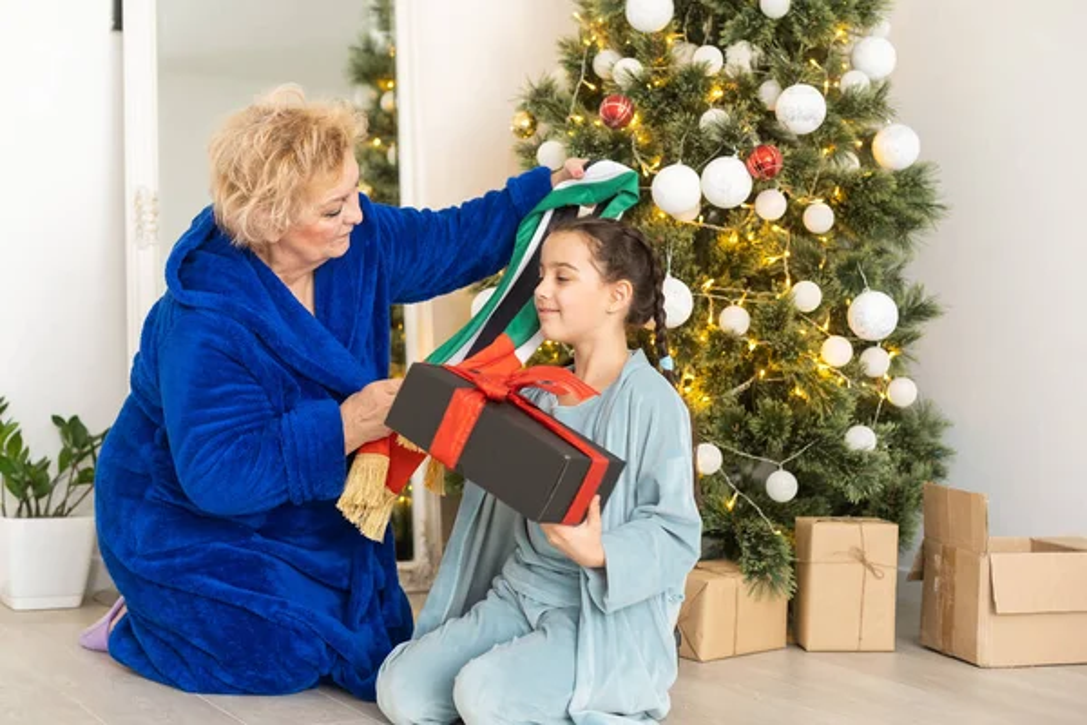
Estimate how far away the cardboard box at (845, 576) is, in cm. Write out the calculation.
Opposite edges: (845, 518), (845, 651)
True span ≈ 27.9 cm
Span in pixels = 651 - 518 = 133 px
Focal length ≈ 1390 px
Distance = focal length × true span / span in pixels = 1390 × 27.9 / 133 = 291.6 cm
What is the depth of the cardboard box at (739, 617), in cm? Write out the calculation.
Opposite edges: (679, 611), (787, 611)
True span ≈ 22.2 cm
Span in pixels = 787 - 679 = 108 px
Distance = focal length × true span / span in pixels = 1390 × 22.2 / 108 = 285.7 cm
